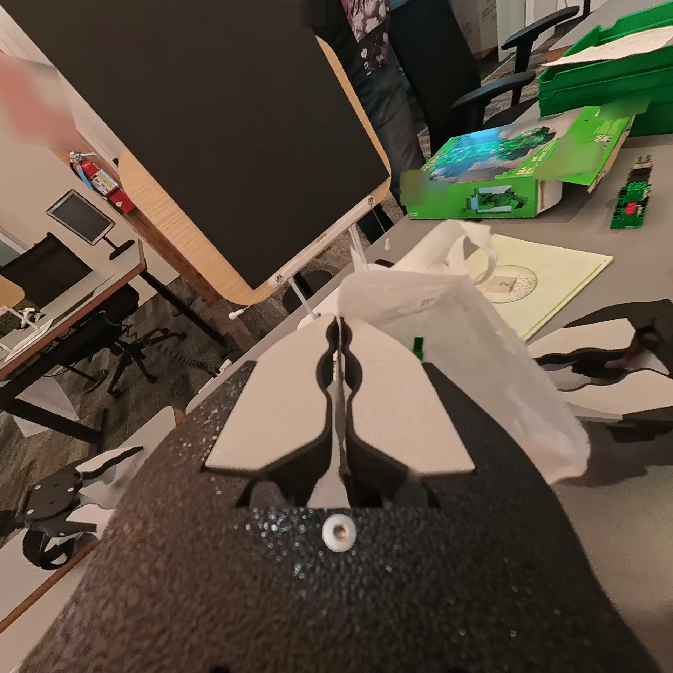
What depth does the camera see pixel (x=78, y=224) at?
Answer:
212.1 centimetres.
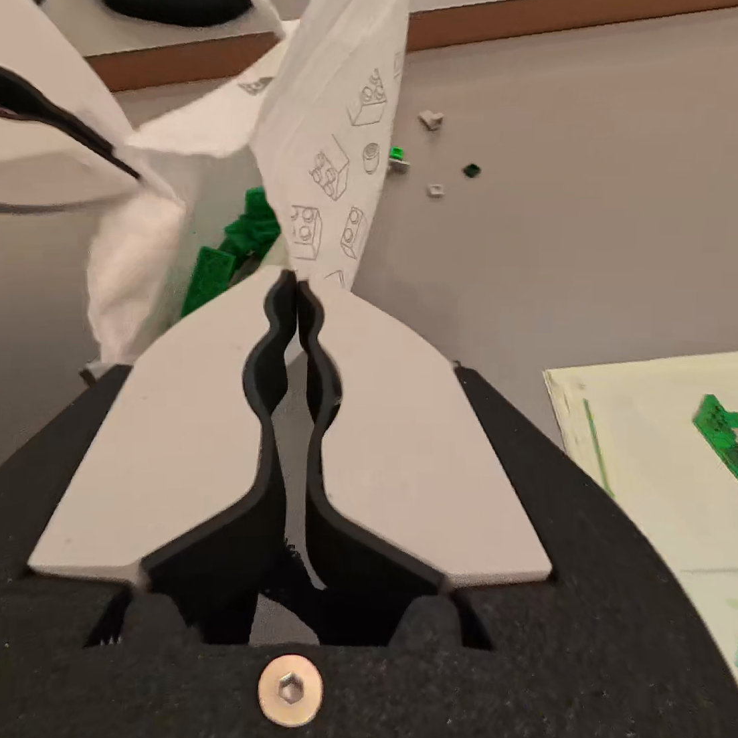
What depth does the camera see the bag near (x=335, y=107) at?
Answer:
13.2 centimetres.
